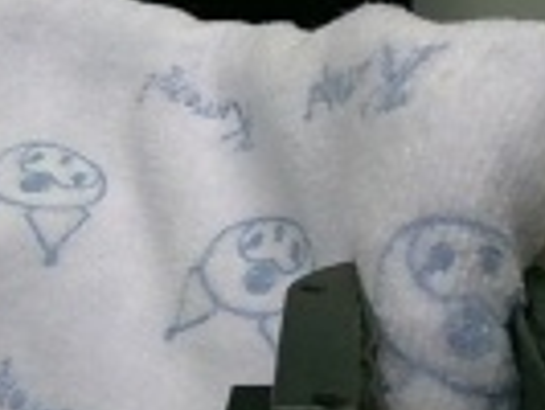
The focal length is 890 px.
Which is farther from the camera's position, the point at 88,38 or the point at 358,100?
the point at 88,38

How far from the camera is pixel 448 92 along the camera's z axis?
0.10 m

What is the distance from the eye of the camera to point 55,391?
4.72 inches

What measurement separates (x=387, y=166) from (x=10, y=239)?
0.214 ft

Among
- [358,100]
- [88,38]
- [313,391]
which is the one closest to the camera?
[313,391]

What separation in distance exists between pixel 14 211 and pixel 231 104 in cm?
3.8

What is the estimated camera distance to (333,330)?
0.285 ft

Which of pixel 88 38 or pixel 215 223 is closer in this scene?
pixel 215 223

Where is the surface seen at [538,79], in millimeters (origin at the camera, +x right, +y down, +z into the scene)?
(29, -13, 95)

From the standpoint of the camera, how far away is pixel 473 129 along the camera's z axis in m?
0.10

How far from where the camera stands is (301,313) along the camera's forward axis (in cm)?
9.0

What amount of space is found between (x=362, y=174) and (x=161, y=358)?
0.116 feet

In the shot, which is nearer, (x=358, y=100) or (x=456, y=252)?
(x=456, y=252)

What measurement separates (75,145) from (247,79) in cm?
3.2

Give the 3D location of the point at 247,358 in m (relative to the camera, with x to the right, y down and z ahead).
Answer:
(-0.003, 0.019, 0.109)

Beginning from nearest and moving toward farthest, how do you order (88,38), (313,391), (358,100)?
(313,391) < (358,100) < (88,38)

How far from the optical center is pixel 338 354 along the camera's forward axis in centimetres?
8.2

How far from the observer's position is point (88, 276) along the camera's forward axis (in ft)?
0.43

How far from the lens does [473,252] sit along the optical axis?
0.09m

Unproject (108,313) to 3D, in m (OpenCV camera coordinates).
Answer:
(-0.022, 0.015, 0.125)

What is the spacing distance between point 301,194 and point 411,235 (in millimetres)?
32

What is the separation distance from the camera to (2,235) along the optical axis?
139mm

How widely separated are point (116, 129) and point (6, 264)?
0.03m
